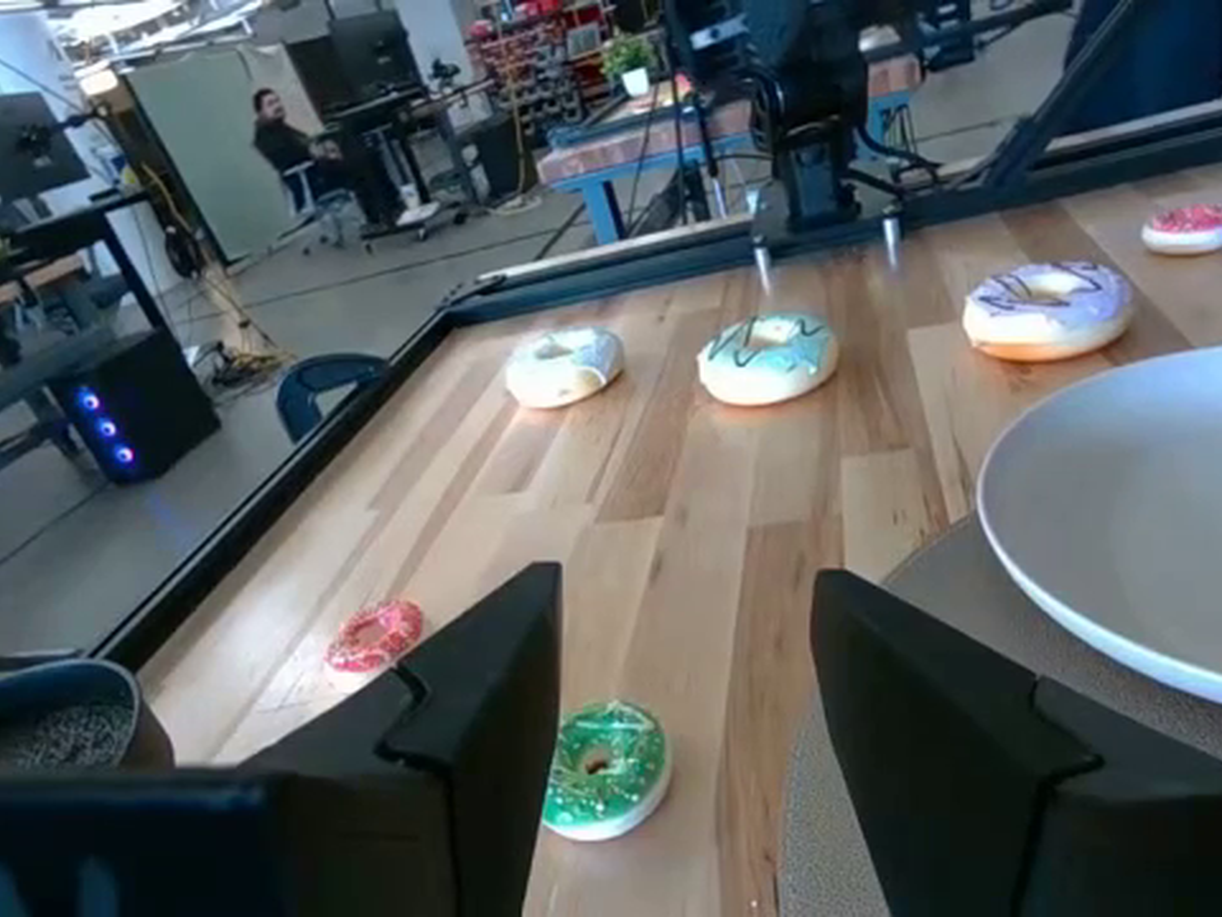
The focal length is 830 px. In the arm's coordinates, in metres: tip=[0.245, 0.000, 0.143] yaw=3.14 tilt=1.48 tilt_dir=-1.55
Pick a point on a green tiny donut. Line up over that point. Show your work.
Green tiny donut: pixel (604, 762)
Spot straight below the gripper: below the picture
Gap right in the picture: about -0.054 m
Gap up in the picture: about 0.111 m
Picture right, in the arm's axes = (cos(yaw), sin(yaw)) = (cos(3.14), sin(3.14)) = (-1.000, 0.002)
Picture up, in the arm's axes = (-sin(yaw), cos(yaw)) = (-0.002, -1.000)
Move = gap right * picture right + gap up * picture up = -0.054 * (-1.000, 0.002) + 0.111 * (-0.002, -1.000) = (0.054, -0.111) m
Target = tip + move = (0.245, 0.000) + (0.054, -0.111) = (0.299, -0.111) m
Distance to move = sqrt(0.054^2 + (-0.111)^2) = 0.123 m
Lined up to begin with (within 0.02 m)? 0.123 >= 0.02, so no
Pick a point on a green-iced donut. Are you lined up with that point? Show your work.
Green-iced donut: pixel (770, 357)
Spot straight below the gripper: below the picture
Gap right in the picture: about 0.047 m
Gap up in the picture: about 0.377 m
Picture right, in the arm's axes = (cos(yaw), sin(yaw)) = (cos(3.14), sin(3.14)) = (-1.000, 0.002)
Picture up, in the arm's axes = (-sin(yaw), cos(yaw)) = (-0.002, -1.000)
Move = gap right * picture right + gap up * picture up = 0.047 * (-1.000, 0.002) + 0.377 * (-0.002, -1.000) = (-0.048, -0.377) m
Target = tip + move = (0.245, 0.000) + (-0.048, -0.377) = (0.197, -0.377) m
Distance to move = sqrt((-0.048)^2 + (-0.377)^2) = 0.380 m
Lined up (within 0.02 m)? 0.380 >= 0.02, so no
